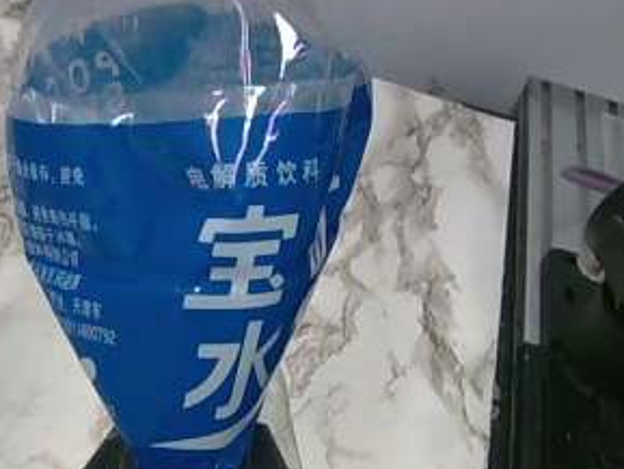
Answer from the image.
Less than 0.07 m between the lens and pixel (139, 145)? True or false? False.
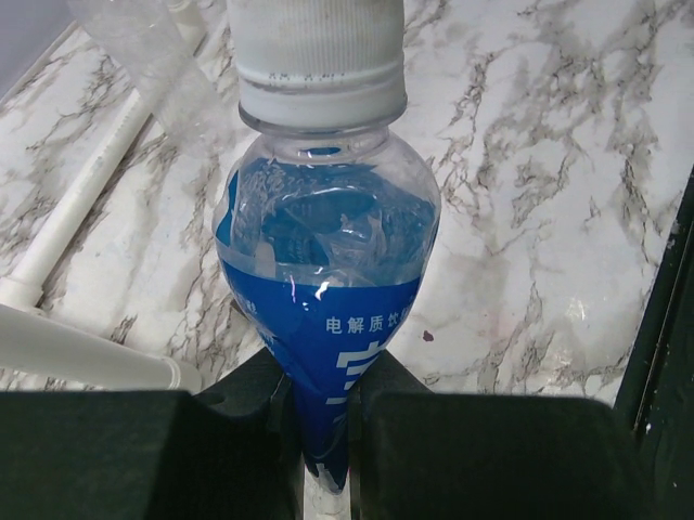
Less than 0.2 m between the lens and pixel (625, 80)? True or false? False.
